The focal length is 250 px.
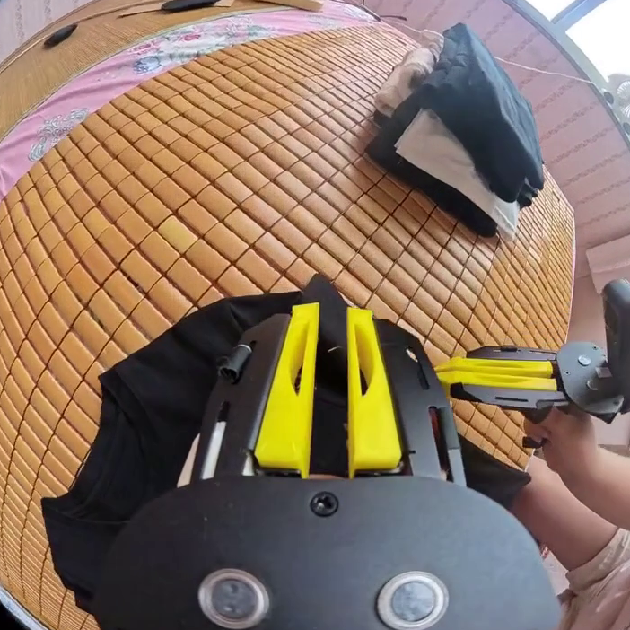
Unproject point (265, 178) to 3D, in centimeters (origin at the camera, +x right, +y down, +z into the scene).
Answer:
(-5.7, -14.9, 25.2)

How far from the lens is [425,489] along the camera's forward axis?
47mm

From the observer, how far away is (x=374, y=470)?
0.061 metres

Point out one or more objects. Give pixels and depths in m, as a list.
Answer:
- bamboo bed mat (170, 162): 0.225 m
- black short-sleeve shirt (161, 405): 0.189 m

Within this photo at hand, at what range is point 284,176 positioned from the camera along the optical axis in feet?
0.847

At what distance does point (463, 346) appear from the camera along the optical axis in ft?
0.931

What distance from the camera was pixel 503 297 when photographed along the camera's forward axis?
323mm

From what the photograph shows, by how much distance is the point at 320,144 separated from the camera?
0.919ft

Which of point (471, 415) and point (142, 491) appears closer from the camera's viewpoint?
point (142, 491)

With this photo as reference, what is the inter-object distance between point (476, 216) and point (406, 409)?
349 millimetres

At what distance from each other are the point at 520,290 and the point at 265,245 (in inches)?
16.20

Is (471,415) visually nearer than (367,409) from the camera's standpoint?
No

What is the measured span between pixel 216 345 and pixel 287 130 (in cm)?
27.2

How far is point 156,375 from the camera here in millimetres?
192

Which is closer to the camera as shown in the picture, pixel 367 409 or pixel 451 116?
pixel 367 409

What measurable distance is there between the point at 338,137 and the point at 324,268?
0.644 feet

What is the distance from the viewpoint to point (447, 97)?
0.630 feet

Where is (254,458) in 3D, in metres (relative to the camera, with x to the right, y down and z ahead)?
(-0.018, 0.040, 0.065)
